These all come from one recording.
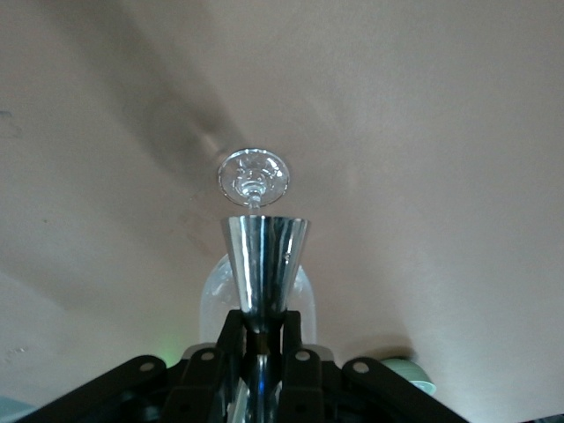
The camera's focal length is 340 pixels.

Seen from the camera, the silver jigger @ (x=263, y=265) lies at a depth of 5.9 inches.
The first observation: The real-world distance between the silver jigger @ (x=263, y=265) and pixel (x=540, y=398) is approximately 44.4 inches.
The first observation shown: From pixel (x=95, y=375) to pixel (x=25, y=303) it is 9.2 inches.
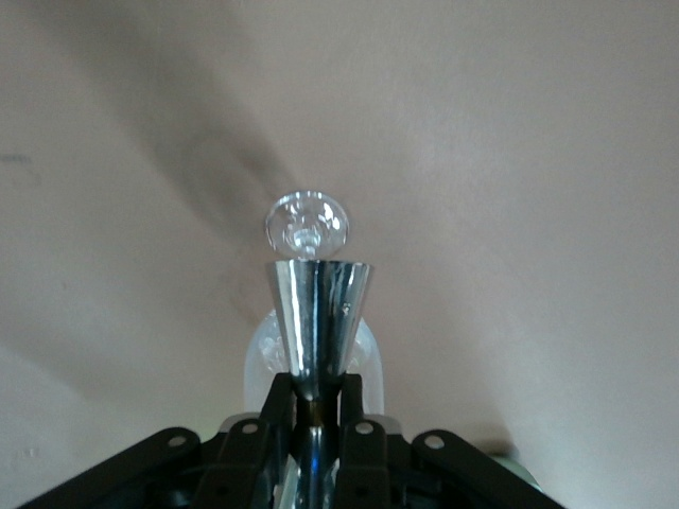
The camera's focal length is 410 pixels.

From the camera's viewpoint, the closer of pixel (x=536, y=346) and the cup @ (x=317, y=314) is the cup @ (x=317, y=314).
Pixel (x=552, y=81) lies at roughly 11.2 inches from the camera.
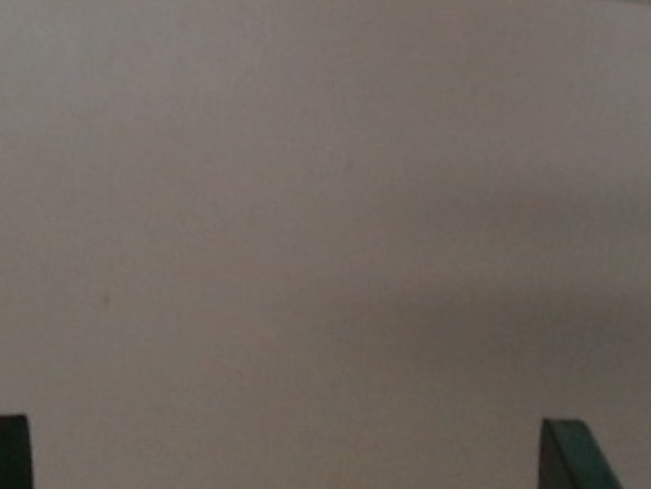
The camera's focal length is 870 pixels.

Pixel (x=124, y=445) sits 23.9 inches from the camera.
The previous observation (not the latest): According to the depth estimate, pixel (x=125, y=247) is 13.3 inches from the camera.
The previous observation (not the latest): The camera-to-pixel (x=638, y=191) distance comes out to 13.7 inches.
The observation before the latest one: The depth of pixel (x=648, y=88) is 11.5 inches.
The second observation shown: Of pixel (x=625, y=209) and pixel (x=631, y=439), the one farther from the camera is pixel (x=631, y=439).
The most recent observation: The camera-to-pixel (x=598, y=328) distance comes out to 23.5 inches.
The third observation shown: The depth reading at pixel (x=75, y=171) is 22.7 inches.
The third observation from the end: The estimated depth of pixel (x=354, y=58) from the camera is 10.3 inches.
